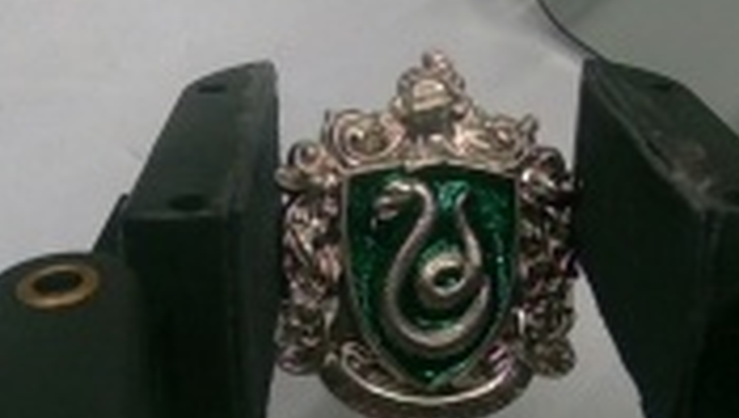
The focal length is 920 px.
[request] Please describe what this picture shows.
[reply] The picture shows an ornate silver-coloured crest with a snake on a green shield, positioned between two black gripper jaws against a pale background.
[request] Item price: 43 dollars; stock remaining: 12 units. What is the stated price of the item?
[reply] The stated price of the item is 43 dollars.
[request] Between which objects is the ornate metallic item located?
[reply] Between the two black jaws
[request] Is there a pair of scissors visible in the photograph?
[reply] No, there is no pair of scissors visible.
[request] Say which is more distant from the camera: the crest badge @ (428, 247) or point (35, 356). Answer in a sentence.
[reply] It would be the crest badge @ (428, 247).
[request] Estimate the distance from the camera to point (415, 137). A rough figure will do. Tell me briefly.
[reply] Looks like 99 mm.
